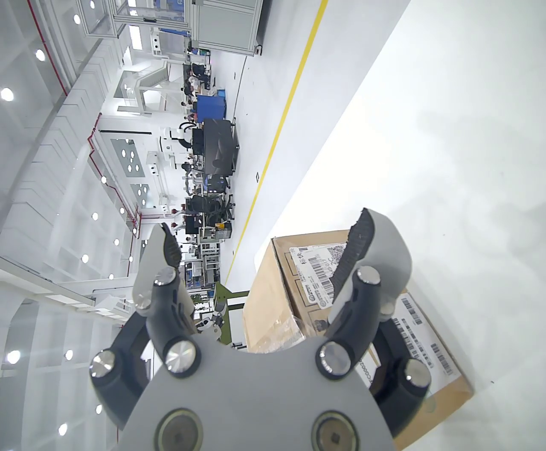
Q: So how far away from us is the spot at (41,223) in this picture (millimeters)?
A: ~3548 mm
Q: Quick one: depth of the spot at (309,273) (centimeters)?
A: ~24.1 cm
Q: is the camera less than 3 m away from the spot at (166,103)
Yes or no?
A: no
